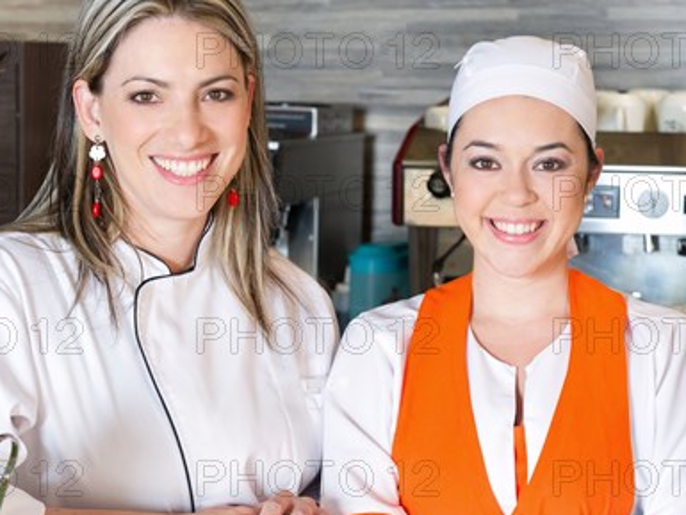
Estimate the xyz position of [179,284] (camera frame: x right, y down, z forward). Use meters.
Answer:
(-0.20, 0.03, 1.93)

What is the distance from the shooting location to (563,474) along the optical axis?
1.82 meters

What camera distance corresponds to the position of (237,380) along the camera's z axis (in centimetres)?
192

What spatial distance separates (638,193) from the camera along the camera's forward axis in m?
3.00

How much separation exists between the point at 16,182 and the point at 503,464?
5.73 ft

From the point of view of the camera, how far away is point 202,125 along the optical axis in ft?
6.18

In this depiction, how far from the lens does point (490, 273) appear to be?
191 cm

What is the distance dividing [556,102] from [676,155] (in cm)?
122

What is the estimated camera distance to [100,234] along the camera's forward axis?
1918 millimetres

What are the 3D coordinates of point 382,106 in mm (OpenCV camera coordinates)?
(94, -363, 3704)

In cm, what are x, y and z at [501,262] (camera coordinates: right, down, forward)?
(19, 1, 187)

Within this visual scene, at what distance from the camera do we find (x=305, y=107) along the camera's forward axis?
3448mm

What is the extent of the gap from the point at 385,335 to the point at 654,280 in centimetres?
139

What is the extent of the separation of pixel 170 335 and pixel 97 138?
0.27 metres

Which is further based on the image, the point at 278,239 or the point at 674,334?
the point at 278,239

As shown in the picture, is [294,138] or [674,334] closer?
[674,334]

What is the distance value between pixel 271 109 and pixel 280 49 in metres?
0.36

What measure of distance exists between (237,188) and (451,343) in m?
0.36

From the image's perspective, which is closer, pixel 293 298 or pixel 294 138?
pixel 293 298

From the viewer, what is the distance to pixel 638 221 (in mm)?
3005

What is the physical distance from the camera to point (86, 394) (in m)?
1.82
